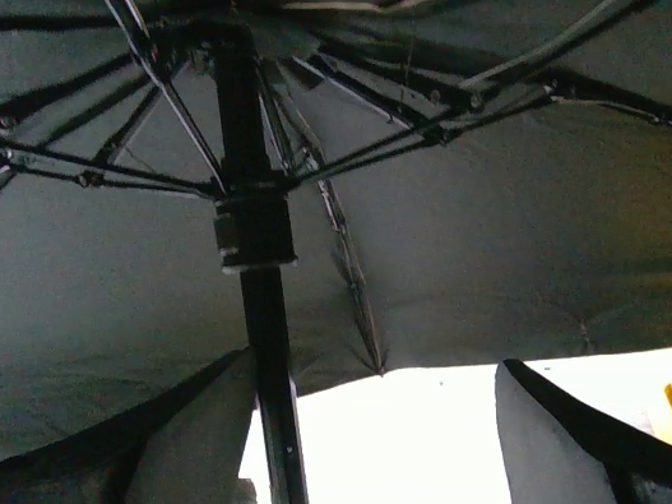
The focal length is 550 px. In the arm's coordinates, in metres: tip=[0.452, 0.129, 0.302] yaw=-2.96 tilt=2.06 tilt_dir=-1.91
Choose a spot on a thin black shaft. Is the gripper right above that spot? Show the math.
Thin black shaft: pixel (248, 166)
Going straight down, the gripper lands at: (373, 365)
Gap right in the picture ≈ 0.014 m, ignoring height (the point only appears left of the landing spot because of the viewpoint)
Gap up in the picture ≈ -0.004 m
Picture right, in the arm's axes = (cos(yaw), sin(yaw)) = (cos(-2.96), sin(-2.96)) = (-0.984, -0.181)
Picture up, in the arm's axes = (-sin(yaw), cos(yaw)) = (0.181, -0.984)
Move = gap right × picture right + gap up × picture up = 0.014 × (-0.984, -0.181) + (-0.004) × (0.181, -0.984) = (-0.015, 0.001) m
Target = tip + move = (0.452, 0.129) + (-0.015, 0.001) = (0.437, 0.130) m
Length of the move = √((-0.015)² + 0.001²) = 0.015 m
Lined up (within 0.02 m)? 0.015 < 0.02, so yes
